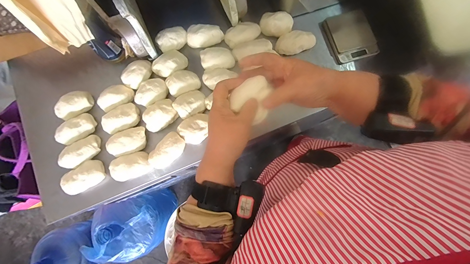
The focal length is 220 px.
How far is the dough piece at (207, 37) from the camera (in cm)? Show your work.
Endpoints: (186, 36), (224, 34)
Actual span: about 9.2 cm
Span in the image = sqrt((224 - 186)^2 + (36 - 34)^2) = 38 px
Distance from the camera = focal length * actual span / span in the image = 220 * 9.2 / 38 = 53.3 cm
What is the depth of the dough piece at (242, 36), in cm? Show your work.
Endpoints: (224, 40), (259, 26)
Actual span: about 9.4 cm
Span in the image = sqrt((259 - 224)^2 + (40 - 26)^2) = 38 px
Distance from the camera = focal length * actual span / span in the image = 220 * 9.4 / 38 = 54.4 cm
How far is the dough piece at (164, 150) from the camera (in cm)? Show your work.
Endpoints: (181, 137), (151, 166)
Actual span: about 9.3 cm
Span in the image = sqrt((181 - 151)^2 + (166 - 137)^2) = 42 px
Distance from the camera = focal length * actual span / span in the image = 220 * 9.3 / 42 = 48.7 cm
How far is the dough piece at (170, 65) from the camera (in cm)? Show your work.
Endpoints: (152, 71), (185, 55)
Actual span: about 8.6 cm
Span in the image = sqrt((185 - 152)^2 + (71 - 55)^2) = 37 px
Distance from the camera = focal length * actual span / span in the image = 220 * 8.6 / 37 = 51.1 cm
